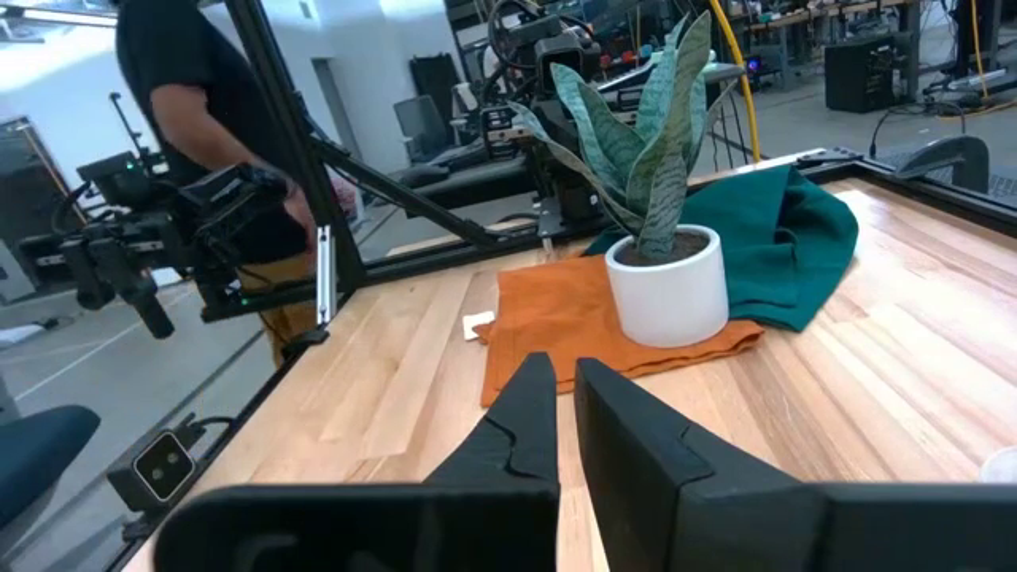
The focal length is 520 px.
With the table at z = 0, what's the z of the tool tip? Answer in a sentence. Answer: The drop is 187 mm.
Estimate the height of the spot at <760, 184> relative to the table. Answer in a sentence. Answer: It's 54 mm up.
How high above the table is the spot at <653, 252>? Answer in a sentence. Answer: Its height is 77 mm.
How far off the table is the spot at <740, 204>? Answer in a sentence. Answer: Its height is 43 mm.
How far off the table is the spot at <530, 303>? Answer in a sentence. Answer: Its height is 17 mm.
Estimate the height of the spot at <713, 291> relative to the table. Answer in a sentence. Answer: It's 40 mm up.
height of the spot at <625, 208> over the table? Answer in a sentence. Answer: It's 119 mm up.
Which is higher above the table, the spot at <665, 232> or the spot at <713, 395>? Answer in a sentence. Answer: It's the spot at <665, 232>.
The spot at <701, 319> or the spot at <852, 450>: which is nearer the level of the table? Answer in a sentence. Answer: It's the spot at <852, 450>.
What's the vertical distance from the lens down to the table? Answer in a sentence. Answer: It's 249 mm up.
